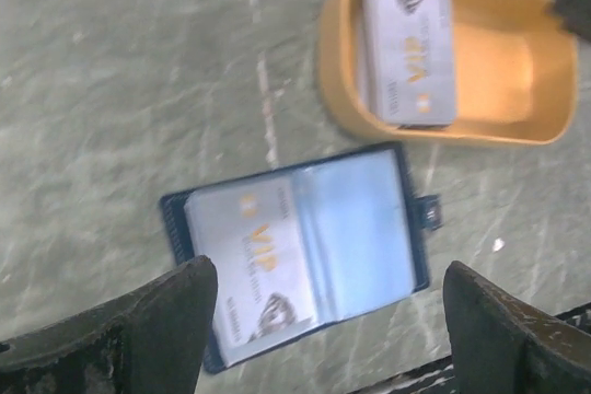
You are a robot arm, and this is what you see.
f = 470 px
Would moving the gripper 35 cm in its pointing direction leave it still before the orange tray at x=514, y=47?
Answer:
no
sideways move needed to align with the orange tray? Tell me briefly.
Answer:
Best guess: 13.2 cm right.
